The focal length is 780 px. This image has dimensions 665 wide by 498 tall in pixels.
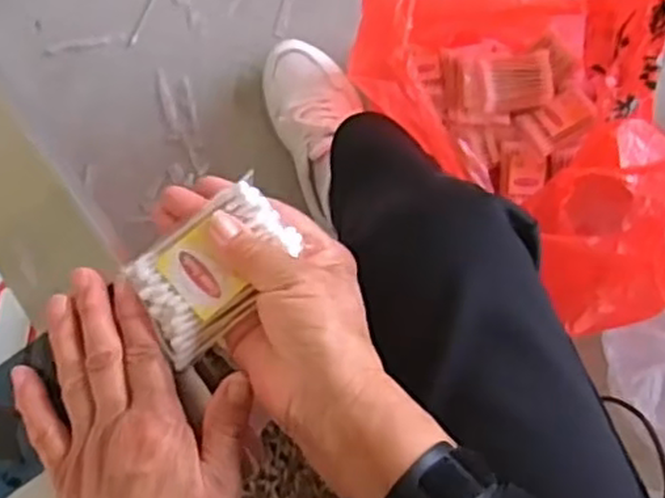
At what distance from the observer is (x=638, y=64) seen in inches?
27.53

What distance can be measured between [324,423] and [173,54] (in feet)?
2.132

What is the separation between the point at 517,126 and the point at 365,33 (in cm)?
25.0

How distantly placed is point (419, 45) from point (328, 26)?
0.390 ft

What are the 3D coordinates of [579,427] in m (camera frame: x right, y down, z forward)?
(0.122, 0.089, 0.379)

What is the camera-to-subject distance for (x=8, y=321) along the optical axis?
1.403 ft

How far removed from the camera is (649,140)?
66.9cm

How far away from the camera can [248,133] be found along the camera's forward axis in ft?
2.937

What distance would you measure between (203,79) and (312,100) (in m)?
0.161

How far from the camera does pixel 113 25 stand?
2.996 feet

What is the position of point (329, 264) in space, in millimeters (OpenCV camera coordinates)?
(0, 8, 395)

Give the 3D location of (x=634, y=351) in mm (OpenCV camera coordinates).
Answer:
(271, 92, 684)

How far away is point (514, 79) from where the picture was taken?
0.801 m

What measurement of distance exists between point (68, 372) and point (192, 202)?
0.106 meters

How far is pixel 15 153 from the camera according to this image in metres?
0.437

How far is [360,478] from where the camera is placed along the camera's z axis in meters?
0.350

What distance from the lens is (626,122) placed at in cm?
66.0
